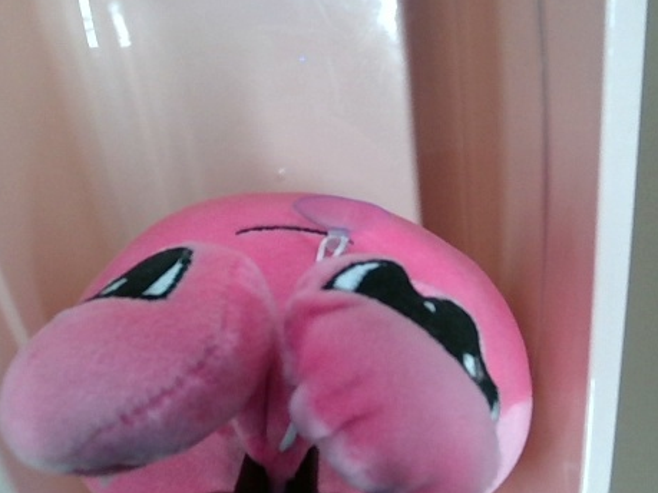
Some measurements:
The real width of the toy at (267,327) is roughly 0.076 metres.
